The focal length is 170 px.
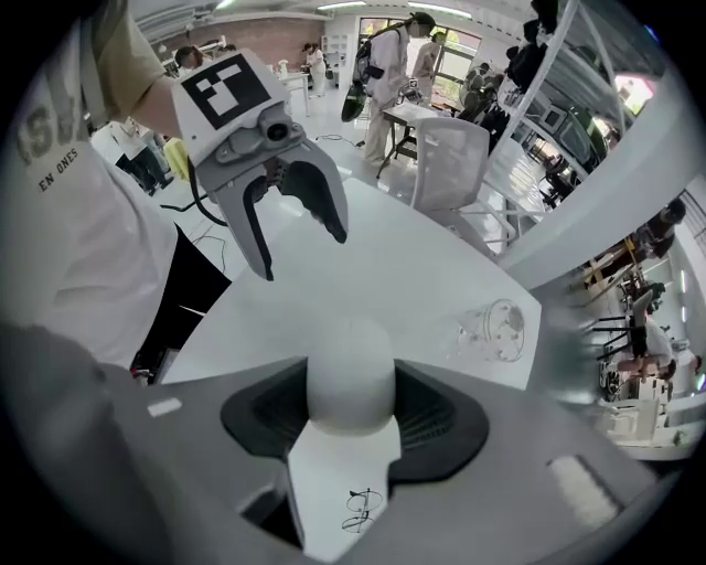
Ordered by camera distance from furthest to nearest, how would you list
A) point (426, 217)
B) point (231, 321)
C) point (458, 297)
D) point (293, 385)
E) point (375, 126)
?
1. point (375, 126)
2. point (426, 217)
3. point (458, 297)
4. point (231, 321)
5. point (293, 385)

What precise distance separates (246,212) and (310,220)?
0.711ft

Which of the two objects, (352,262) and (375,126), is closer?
(352,262)

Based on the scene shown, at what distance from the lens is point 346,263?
29.8cm

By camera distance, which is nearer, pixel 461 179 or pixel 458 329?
pixel 458 329

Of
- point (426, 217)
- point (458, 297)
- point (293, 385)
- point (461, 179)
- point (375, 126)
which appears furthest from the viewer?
point (375, 126)

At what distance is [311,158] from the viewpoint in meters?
0.139

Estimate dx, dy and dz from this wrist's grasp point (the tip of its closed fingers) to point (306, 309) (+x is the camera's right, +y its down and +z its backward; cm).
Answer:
(-7.6, 0.0, -15.6)

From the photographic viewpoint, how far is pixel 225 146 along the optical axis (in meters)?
0.093

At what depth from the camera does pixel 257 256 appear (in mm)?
135

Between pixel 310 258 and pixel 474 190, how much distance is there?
836mm

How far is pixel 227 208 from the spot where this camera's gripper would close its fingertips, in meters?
0.151

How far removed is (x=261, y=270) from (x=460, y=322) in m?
0.295

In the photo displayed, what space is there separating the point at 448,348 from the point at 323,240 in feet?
0.983

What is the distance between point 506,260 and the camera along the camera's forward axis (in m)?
0.823

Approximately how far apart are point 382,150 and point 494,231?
1.343 meters

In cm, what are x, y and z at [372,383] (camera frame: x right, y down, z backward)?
(0.8, 5.3, -7.4)

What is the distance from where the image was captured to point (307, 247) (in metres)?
0.305

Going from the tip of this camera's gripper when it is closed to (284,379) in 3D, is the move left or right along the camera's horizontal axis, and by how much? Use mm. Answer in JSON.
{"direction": "left", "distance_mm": 27}

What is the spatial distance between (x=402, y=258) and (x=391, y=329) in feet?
0.438

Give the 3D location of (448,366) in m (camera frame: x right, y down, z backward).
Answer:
(0.153, 0.151, -0.238)

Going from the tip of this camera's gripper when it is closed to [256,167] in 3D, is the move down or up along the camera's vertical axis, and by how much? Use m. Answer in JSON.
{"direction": "up", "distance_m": 0.149}

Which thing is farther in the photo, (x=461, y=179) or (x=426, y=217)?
(x=461, y=179)

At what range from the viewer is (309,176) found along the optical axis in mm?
156

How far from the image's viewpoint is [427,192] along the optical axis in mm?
557

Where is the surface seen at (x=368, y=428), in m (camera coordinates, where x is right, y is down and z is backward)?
(0.007, 0.082, -0.071)

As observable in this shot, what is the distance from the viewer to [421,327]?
0.262m
